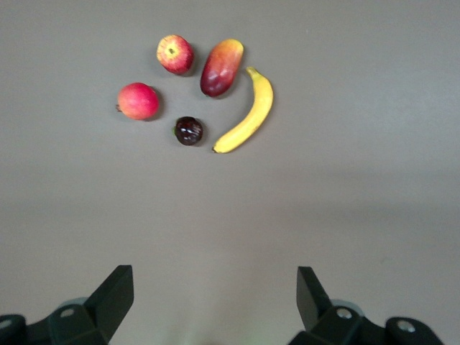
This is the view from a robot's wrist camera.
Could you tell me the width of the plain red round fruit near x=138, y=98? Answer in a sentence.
A gripper closing on the plain red round fruit near x=138, y=98 needs an opening of about 79 mm.

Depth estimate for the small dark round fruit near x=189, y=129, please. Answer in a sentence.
The small dark round fruit near x=189, y=129 has a depth from the camera of 567 mm.

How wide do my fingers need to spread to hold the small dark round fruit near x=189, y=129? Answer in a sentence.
A gripper closing on the small dark round fruit near x=189, y=129 needs an opening of about 59 mm.

